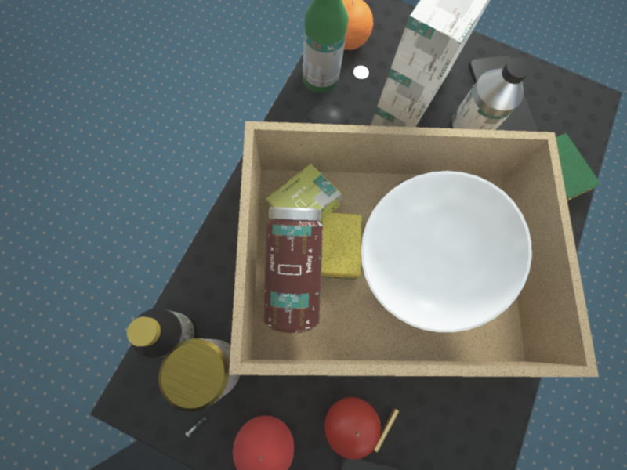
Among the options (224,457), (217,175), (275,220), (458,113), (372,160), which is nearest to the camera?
(275,220)

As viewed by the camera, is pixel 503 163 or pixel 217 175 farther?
pixel 217 175

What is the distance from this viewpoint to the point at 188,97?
1597mm

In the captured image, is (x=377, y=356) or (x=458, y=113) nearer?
(x=377, y=356)

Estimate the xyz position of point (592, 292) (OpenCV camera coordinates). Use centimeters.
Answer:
(105.4, 21.8, 145.9)

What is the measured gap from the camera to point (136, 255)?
55.47 inches

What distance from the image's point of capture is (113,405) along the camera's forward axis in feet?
1.632

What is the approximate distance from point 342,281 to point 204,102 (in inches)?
51.43

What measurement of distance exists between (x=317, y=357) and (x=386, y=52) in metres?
0.520

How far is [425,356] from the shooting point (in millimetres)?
531

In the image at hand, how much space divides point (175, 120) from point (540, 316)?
147.9cm

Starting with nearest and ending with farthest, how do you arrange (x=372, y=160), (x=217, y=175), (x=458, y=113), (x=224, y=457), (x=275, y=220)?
(x=275, y=220)
(x=224, y=457)
(x=372, y=160)
(x=458, y=113)
(x=217, y=175)

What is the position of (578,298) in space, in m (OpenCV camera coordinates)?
(0.305, 0.073, 0.444)

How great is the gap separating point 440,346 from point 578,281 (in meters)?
0.188

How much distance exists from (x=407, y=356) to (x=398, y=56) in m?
0.389

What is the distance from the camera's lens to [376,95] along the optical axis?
2.114 ft

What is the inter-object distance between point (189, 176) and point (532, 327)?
130.2 centimetres

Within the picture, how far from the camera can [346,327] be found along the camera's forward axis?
0.536 meters

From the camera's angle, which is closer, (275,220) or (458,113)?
(275,220)

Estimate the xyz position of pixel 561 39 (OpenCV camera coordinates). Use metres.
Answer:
(1.144, -0.902, 1.779)

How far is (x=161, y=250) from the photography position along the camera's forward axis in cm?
141.9

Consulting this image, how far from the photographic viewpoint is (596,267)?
1487mm

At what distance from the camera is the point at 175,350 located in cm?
41.6
